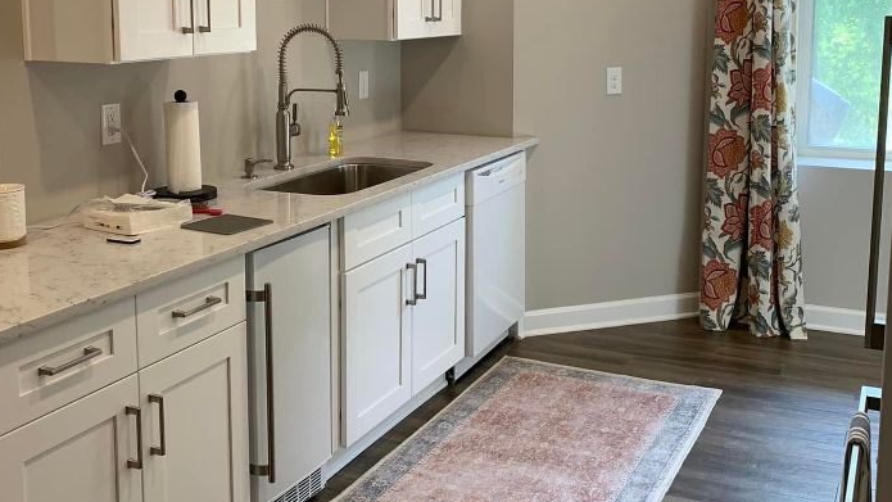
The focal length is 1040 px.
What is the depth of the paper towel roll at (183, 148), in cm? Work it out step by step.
Edge pixels: (180, 89), (184, 195)
Real size: about 30.9 cm
Size in pixels = sqrt((184 - 180)^2 + (195 - 89)^2) = 106 px
Depth = focal length * real size / size in pixels = 1040 * 30.9 / 106 = 303.2 cm
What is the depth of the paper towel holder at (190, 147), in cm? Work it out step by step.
Edge pixels: (183, 89), (173, 198)
Real size: about 31.9 cm
Size in pixels = sqrt((183 - 173)^2 + (198 - 89)^2) = 109 px
Depth = focal length * real size / size in pixels = 1040 * 31.9 / 109 = 304.4 cm
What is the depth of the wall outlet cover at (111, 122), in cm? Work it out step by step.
Edge pixels: (111, 103), (112, 145)
Real size: about 12.2 cm
Size in pixels = sqrt((112 - 111)^2 + (145 - 103)^2) = 42 px
Depth = focal length * real size / size in pixels = 1040 * 12.2 / 42 = 302.1 cm
